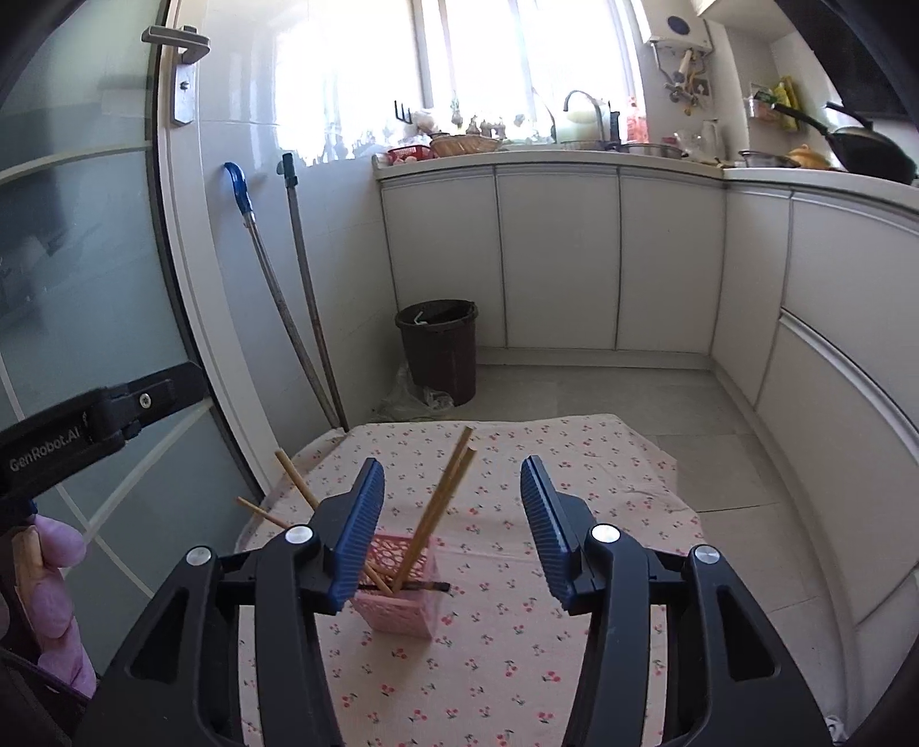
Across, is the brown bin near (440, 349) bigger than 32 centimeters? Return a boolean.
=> false
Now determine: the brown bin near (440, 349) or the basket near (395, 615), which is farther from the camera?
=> the brown bin
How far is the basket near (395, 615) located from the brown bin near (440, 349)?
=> roughly 81.3 centimeters
